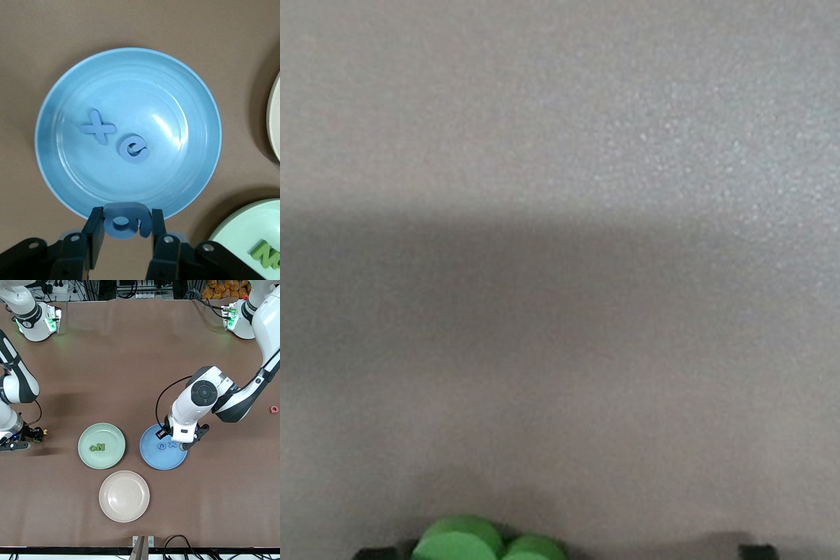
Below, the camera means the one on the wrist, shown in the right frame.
**Question:** Estimate depth: the point at [314, 473].
(1) 12.8 inches
(2) 6.3 inches
(3) 26.1 inches
**Answer:** 2

**Question:** Next, the distance between the point at [782, 255] and the point at [326, 5].
(1) 3.8 inches
(2) 7.9 inches
**Answer:** 1

**Question:** From the viewpoint of this shot, is the point at [739, 216] under 10 inches away?
(1) Yes
(2) No
**Answer:** 1

**Question:** What's the depth to the point at [581, 61]?
(1) 45.1 inches
(2) 5.8 inches
(3) 22.8 inches
(4) 11.5 inches
**Answer:** 2

**Question:** Can you measure the point at [739, 216] to the point at [314, 473]?
(1) 3.8 inches
(2) 1.6 inches
(3) 2.5 inches
(4) 1.1 inches
**Answer:** 1

